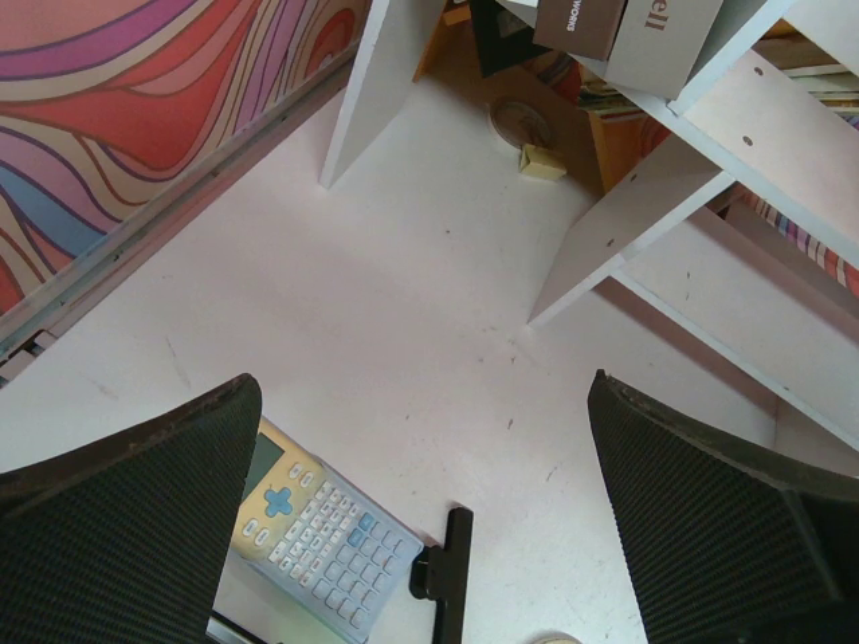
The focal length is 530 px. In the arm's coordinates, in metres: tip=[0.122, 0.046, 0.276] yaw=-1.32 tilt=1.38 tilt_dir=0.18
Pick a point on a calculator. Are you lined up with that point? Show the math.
Calculator: pixel (309, 529)
Spot straight below the gripper: (288, 510)
Gap right in the image ≈ 0.016 m
Gap up in the image ≈ -0.011 m
Image right, in the arm's axes = (cos(yaw), sin(yaw)) = (cos(-1.32), sin(-1.32)) = (0.248, -0.969)
Image up, in the arm's axes = (-sin(yaw), cos(yaw)) = (0.969, 0.248)
Move = gap right × image right + gap up × image up = 0.016 × (0.248, -0.969) + (-0.011) × (0.969, 0.248) = (-0.007, -0.018) m
New position = tip + move = (0.122, 0.046) + (-0.007, -0.018) = (0.115, 0.028) m
Length of the move = √((-0.007)² + (-0.018)²) = 0.019 m
Lined up (within 0.02 m)? 0.019 < 0.02, so yes
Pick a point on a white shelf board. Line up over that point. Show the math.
White shelf board: pixel (705, 275)
Spot straight below the gripper: (288, 510)
Gap right in the image ≈ 0.321 m
Gap up in the image ≈ 0.198 m
Image right, in the arm's axes = (cos(yaw), sin(yaw)) = (cos(-1.32), sin(-1.32)) = (0.248, -0.969)
Image up, in the arm's axes = (-sin(yaw), cos(yaw)) = (0.969, 0.248)
Move = gap right × image right + gap up × image up = 0.321 × (0.248, -0.969) + 0.198 × (0.969, 0.248) = (0.271, -0.262) m
New position = tip + move = (0.122, 0.046) + (0.271, -0.262) = (0.393, -0.216) m
Length of the move = √(0.271² + (-0.262)²) = 0.377 m
Already lined up (within 0.02 m)? 0.377 ≥ 0.02, so no
